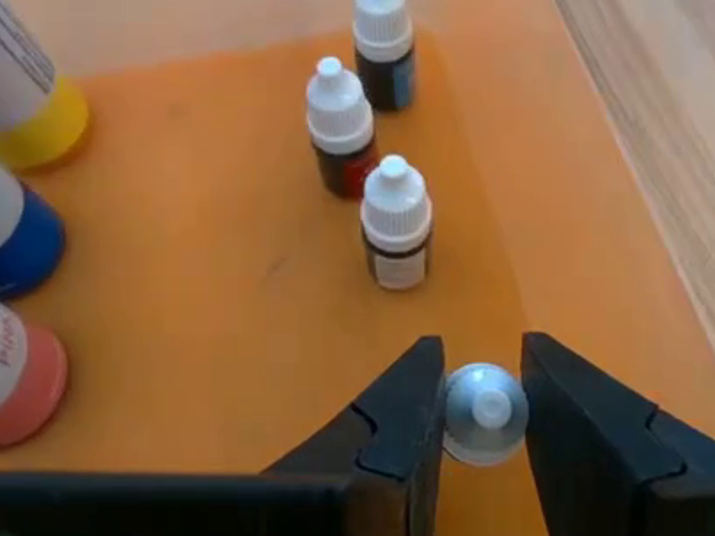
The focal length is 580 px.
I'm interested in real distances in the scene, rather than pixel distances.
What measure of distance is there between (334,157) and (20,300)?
101 millimetres

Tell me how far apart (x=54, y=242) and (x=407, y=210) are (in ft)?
0.357

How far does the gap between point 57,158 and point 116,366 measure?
74mm

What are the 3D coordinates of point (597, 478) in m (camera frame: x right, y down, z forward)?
(0.027, 0.024, 0.062)

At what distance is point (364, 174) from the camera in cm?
17.1

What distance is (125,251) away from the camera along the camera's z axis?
0.182 meters

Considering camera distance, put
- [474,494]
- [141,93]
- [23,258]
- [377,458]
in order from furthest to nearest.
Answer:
1. [141,93]
2. [23,258]
3. [474,494]
4. [377,458]

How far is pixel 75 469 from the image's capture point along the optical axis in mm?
155

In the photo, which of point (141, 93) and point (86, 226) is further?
point (141, 93)

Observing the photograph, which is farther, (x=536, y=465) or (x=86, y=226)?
(x=86, y=226)

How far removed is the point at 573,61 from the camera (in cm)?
20.1

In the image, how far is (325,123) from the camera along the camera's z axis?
153 millimetres

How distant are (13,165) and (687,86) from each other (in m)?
0.228

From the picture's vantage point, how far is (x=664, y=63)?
0.198 meters

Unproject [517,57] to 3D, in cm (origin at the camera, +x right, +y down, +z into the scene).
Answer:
(5.8, -7.7, 20.4)

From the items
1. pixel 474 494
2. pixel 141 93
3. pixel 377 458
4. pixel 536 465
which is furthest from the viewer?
pixel 141 93

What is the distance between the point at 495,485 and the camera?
0.470 feet

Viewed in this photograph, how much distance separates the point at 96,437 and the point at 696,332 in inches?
6.58

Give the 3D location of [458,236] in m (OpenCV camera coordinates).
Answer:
(0.031, -0.010, 0.174)

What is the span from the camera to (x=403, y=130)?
0.633 ft

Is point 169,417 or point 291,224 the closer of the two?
point 169,417

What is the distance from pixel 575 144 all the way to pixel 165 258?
13.6 centimetres

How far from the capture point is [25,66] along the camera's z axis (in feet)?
0.553
